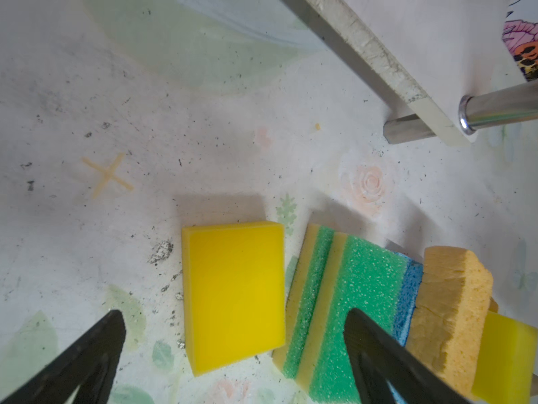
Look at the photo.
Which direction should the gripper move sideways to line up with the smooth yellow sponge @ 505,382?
Right

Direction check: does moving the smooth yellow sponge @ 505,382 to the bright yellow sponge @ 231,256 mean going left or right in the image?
Left

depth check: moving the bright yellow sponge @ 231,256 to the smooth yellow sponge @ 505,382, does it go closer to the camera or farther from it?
Farther

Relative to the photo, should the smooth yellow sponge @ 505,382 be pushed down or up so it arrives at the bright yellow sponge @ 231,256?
Up

